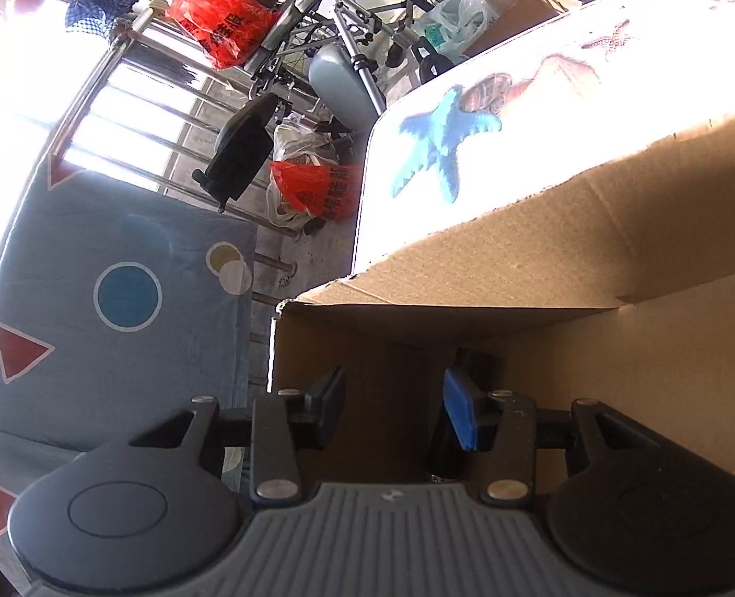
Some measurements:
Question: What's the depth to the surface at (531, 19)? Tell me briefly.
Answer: 79.1 cm from the camera.

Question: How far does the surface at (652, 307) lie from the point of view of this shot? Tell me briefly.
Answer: Approximately 16.0 cm.

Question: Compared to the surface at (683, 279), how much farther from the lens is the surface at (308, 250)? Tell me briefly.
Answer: About 139.2 cm further away.

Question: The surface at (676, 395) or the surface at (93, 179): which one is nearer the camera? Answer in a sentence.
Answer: That's the surface at (676, 395).

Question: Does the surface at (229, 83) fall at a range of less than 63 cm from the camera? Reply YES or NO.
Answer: NO

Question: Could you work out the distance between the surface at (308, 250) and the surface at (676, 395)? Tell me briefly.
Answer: Roughly 146.0 cm.

